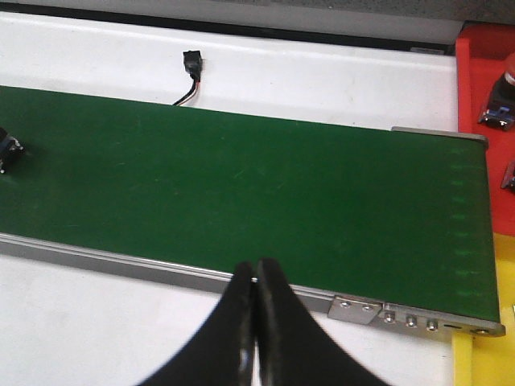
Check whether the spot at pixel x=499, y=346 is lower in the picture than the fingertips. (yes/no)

yes

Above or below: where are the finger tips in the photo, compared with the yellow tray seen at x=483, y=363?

above

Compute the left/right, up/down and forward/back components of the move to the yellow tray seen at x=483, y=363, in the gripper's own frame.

right by 17.6 centimetres, down by 17.2 centimetres, forward by 14.8 centimetres

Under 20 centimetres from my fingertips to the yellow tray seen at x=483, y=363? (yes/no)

no

